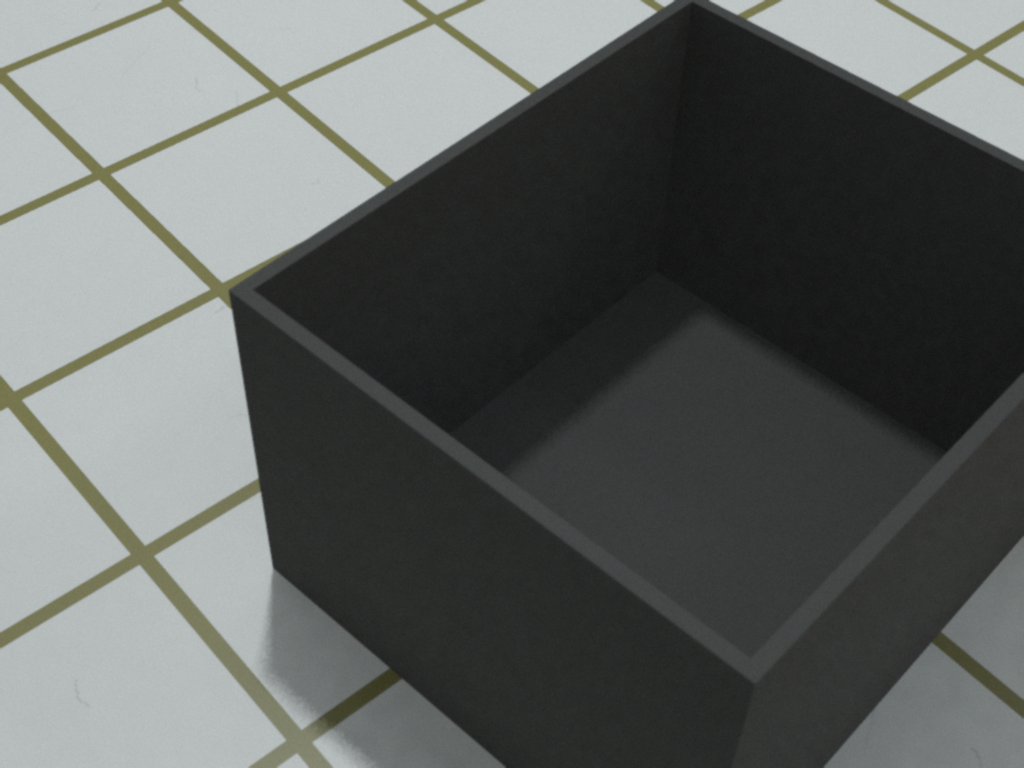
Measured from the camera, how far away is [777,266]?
1.082 feet

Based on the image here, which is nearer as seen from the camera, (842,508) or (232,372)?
(842,508)

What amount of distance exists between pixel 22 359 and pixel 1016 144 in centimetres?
26.0

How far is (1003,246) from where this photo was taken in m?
0.283

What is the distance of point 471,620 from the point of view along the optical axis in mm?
250

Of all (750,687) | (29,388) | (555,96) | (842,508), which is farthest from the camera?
(29,388)

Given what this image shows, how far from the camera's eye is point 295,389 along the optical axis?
9.78 inches

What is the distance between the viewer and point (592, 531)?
308 mm

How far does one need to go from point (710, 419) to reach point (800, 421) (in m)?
0.020

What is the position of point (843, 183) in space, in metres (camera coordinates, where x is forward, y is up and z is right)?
(0.303, 0.040, 0.067)

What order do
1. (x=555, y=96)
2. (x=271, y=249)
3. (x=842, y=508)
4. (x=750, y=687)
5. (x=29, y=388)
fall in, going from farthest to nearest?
(x=271, y=249) > (x=29, y=388) > (x=842, y=508) > (x=555, y=96) > (x=750, y=687)

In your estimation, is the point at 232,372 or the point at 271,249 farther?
the point at 271,249

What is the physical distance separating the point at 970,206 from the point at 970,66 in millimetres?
157

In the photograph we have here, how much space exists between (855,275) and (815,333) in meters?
0.022

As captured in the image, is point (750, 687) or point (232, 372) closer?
point (750, 687)

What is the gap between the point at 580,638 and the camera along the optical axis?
0.742ft

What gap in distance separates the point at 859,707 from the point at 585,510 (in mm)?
70

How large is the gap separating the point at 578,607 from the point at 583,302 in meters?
0.129

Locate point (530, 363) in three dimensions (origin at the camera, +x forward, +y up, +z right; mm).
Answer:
(336, 5, 4)

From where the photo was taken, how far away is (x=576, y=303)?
0.337 meters

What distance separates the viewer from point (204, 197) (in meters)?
0.378

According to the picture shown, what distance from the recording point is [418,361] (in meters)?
0.298

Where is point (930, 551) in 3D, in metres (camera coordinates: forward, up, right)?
(0.243, -0.027, 0.068)
